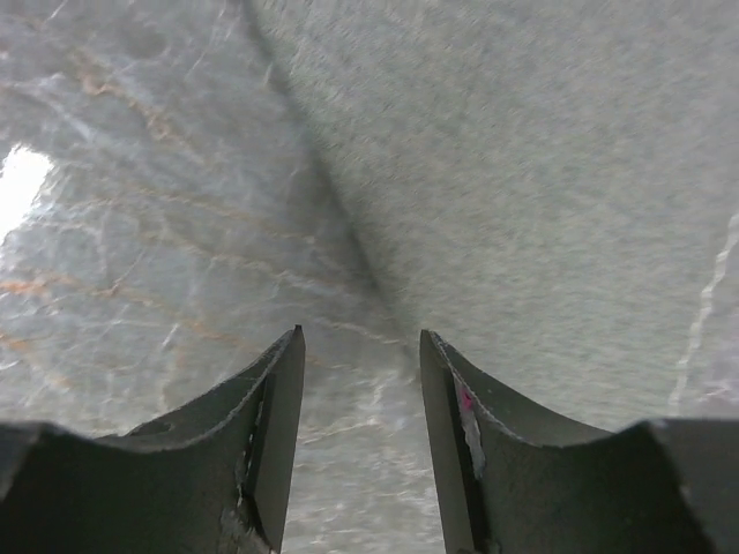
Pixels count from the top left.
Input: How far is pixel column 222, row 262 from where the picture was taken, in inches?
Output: ~6.7 inches.
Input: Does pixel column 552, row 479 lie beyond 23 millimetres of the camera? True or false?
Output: True.
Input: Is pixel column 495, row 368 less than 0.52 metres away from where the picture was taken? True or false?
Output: True.
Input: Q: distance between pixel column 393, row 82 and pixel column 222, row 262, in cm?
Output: ~10.0 centimetres.
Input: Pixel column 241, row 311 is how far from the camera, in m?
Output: ~0.176 metres.
